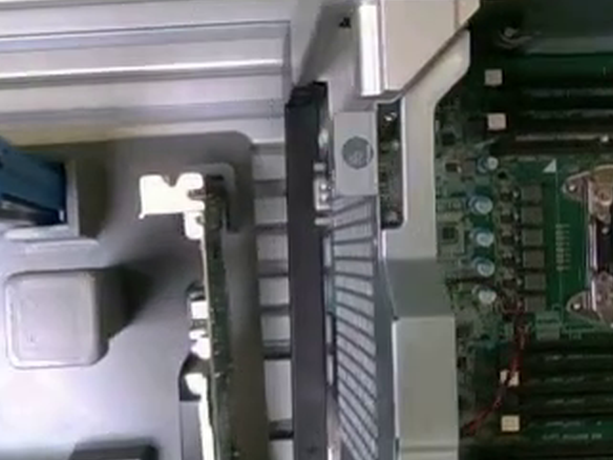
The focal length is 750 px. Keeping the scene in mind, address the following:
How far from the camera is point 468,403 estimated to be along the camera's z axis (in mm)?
360

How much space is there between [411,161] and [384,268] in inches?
1.27

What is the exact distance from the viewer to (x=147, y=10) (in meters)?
0.372

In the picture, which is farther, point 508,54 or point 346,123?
point 508,54

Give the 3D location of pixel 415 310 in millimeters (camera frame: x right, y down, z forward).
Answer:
(29, 22, 206)

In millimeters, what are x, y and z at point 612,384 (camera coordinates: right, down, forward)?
(142, 73, 366)

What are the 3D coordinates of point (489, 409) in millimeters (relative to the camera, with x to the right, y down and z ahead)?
(84, 83, 357)

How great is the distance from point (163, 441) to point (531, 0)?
25.1 cm

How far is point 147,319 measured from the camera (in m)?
0.357

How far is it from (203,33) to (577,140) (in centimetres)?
18.9

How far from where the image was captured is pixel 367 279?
9.59 inches

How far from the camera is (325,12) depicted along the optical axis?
22.5cm

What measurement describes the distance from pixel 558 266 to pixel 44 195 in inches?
9.32

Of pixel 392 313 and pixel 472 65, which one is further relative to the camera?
pixel 472 65

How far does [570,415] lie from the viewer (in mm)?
363

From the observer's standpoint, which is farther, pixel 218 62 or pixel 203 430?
pixel 218 62

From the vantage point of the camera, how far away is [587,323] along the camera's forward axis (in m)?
0.367

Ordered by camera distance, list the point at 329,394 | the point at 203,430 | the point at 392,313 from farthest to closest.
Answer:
1. the point at 329,394
2. the point at 203,430
3. the point at 392,313

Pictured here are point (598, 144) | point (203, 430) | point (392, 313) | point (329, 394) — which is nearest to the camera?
point (392, 313)

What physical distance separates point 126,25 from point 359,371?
0.216 metres

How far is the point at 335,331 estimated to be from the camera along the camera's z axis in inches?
12.69

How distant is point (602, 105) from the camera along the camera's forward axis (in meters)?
0.370

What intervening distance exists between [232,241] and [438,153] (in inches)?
4.20
